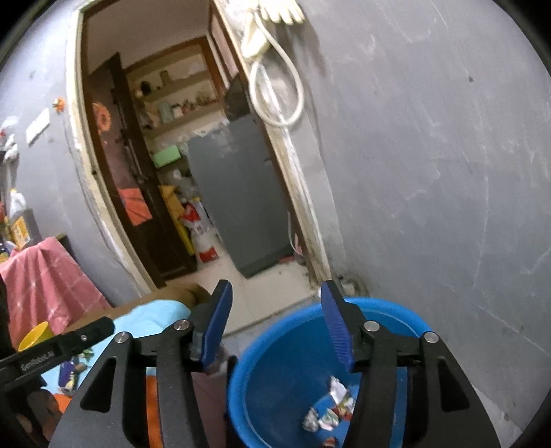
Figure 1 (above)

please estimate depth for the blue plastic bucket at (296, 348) 0.316 m.
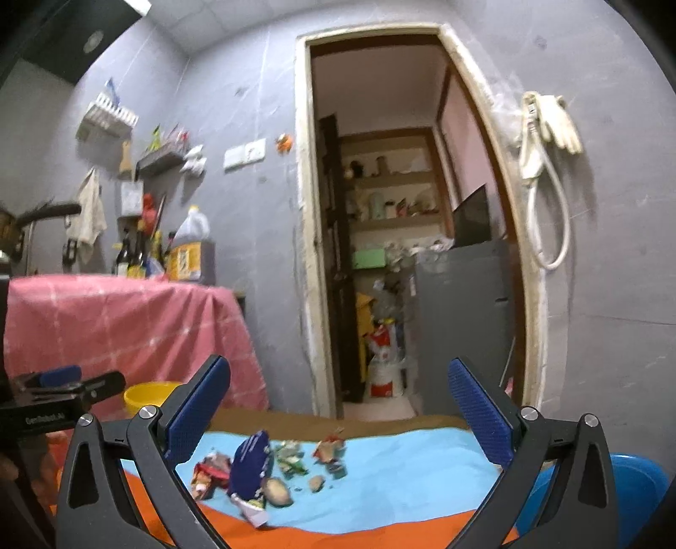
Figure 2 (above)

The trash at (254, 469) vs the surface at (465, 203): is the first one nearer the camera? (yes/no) Yes.
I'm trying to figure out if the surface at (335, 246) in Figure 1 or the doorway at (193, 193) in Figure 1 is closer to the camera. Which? The surface at (335, 246) in Figure 1.
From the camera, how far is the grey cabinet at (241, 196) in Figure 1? 1.094 m.
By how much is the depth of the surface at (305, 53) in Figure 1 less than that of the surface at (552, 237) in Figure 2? 0.125 m.
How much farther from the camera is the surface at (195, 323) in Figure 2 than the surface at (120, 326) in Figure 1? 0.280 m.
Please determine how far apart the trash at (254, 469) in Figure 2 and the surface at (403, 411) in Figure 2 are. 1.293 m.
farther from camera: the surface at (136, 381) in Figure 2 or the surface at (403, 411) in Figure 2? The surface at (403, 411) in Figure 2.
